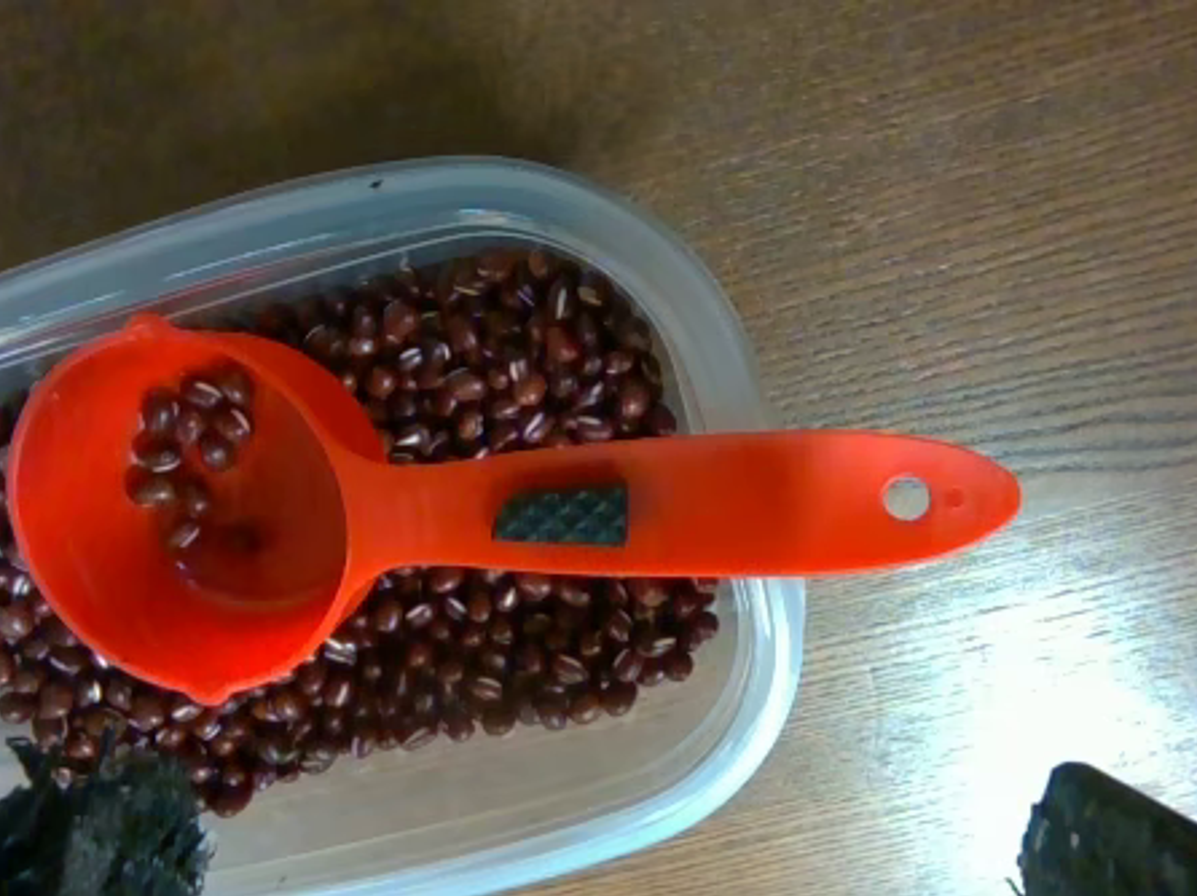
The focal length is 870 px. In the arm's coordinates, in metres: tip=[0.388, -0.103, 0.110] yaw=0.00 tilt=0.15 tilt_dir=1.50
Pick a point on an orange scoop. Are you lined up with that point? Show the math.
Orange scoop: pixel (758, 505)
Where the gripper would land: (620, 566)
Offset right in the picture ≈ 0.019 m
Offset up in the picture ≈ 0.022 m
Picture right, in the arm's axes = (cos(yaw), sin(yaw)) = (cos(0.00), sin(0.00)) = (1.000, 0.000)
Picture up, in the arm's axes = (-sin(yaw), cos(yaw)) = (0.000, 1.000)
Move = offset right × picture right + offset up × picture up = 0.019 × (1.000, 0.000) + 0.022 × (0.000, 1.000) = (0.019, 0.022) m
New position = tip + move = (0.388, -0.103) + (0.019, 0.022) = (0.407, -0.081) m
Distance to move = √(0.019² + 0.022²) = 0.029 m
Lined up (within 0.02 m)? 0.029 ≥ 0.02, so no
